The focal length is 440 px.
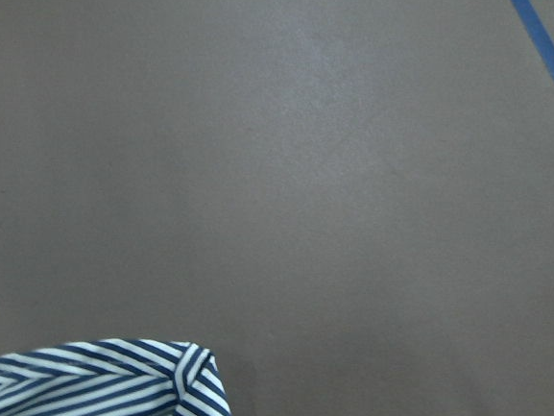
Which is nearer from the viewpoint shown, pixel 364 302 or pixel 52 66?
pixel 364 302

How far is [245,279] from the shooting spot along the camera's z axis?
0.755 feet

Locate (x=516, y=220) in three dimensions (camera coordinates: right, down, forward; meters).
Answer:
(0.123, 0.006, 0.231)

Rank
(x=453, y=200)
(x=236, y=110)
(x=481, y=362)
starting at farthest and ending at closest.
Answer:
(x=236, y=110)
(x=453, y=200)
(x=481, y=362)

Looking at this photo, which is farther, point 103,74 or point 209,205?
point 103,74

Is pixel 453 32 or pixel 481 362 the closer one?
pixel 481 362

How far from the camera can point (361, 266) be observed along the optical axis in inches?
9.00

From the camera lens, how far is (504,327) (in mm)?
216

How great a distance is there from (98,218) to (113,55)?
106mm

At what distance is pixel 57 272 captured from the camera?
237 millimetres

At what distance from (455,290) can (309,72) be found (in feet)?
0.478

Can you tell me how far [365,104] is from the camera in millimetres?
256

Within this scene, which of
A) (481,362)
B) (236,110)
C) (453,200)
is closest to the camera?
(481,362)

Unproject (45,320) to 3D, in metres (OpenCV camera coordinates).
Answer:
(-0.121, 0.059, 0.230)

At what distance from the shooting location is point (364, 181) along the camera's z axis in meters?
0.242

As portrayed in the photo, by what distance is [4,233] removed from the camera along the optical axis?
0.804 ft

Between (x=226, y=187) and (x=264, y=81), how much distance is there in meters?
0.070

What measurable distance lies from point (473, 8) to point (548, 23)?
4.4cm

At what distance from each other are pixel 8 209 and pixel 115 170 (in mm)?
65

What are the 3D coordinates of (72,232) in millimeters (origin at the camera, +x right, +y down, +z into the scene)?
(-113, 14, 243)

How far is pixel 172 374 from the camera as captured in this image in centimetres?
20.8

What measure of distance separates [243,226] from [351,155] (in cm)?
7.2

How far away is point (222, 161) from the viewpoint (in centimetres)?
25.0
